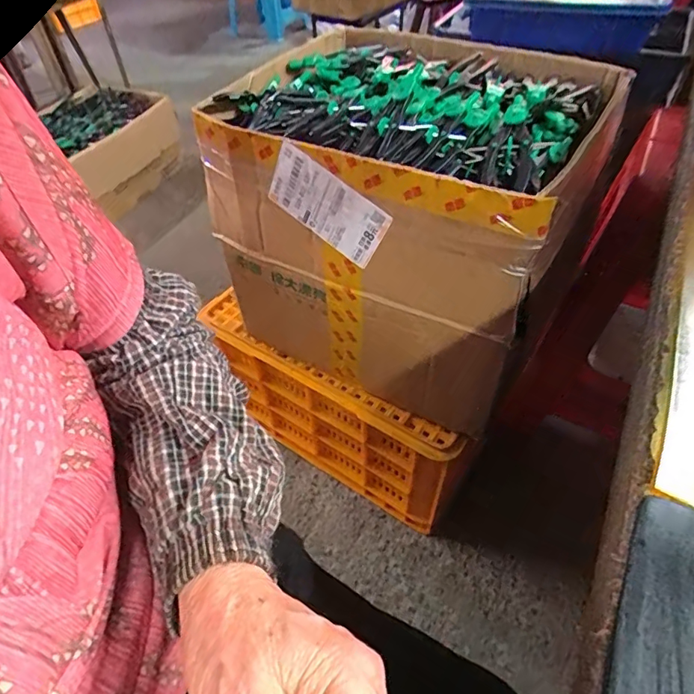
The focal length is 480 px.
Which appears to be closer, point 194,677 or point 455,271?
point 194,677

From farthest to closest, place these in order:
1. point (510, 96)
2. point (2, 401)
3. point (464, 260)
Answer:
point (510, 96)
point (464, 260)
point (2, 401)

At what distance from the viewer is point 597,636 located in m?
0.157

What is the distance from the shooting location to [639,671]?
145 mm

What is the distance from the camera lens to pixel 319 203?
49.5 centimetres

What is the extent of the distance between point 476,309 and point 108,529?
366mm

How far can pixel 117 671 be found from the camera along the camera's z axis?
0.807 ft

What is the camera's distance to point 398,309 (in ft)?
1.745

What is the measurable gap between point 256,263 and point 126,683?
0.461m

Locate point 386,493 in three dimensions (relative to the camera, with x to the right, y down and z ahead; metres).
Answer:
(0.068, 0.252, 0.833)

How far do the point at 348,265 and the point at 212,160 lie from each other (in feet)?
0.660

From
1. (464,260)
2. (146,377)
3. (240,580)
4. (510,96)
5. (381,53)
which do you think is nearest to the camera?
(240,580)

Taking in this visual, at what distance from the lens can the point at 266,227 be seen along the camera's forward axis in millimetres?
558

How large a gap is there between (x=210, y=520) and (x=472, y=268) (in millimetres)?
328

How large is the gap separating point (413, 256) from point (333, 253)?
0.311 feet

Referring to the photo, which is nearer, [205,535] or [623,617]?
[623,617]

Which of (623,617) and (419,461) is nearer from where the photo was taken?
(623,617)

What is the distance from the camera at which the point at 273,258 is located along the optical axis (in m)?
0.582

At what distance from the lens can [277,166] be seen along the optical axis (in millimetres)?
497

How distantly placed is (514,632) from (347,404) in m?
0.438

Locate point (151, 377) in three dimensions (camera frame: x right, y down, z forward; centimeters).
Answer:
(-11.7, 1.8, 28.9)

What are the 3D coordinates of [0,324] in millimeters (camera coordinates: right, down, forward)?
(-134, -9, 186)

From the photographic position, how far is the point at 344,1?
7.042ft
